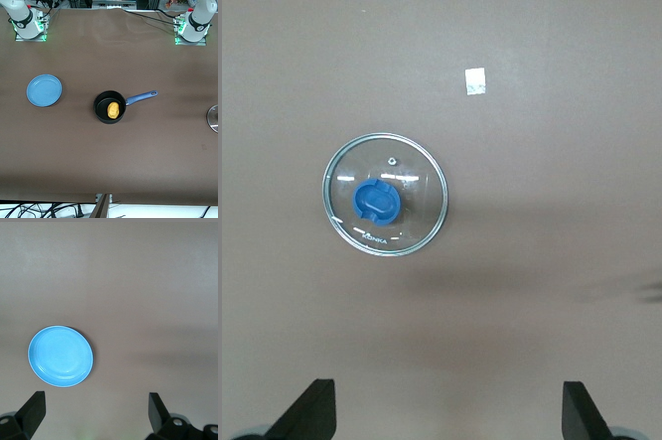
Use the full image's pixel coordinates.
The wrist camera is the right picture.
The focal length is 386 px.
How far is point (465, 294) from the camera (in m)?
0.576
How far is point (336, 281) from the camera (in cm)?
57.2
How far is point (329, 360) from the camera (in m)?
0.609
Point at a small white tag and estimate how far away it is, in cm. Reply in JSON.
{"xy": [475, 82], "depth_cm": 49.5}
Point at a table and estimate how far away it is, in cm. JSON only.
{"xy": [449, 396], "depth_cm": 62.5}
